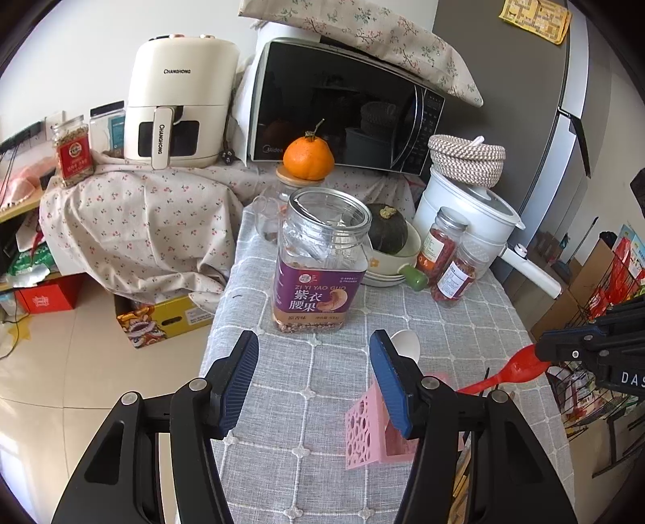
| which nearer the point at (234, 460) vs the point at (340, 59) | point at (234, 460) |
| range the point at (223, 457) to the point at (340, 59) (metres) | 0.618 |
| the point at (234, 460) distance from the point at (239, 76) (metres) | 0.678 |
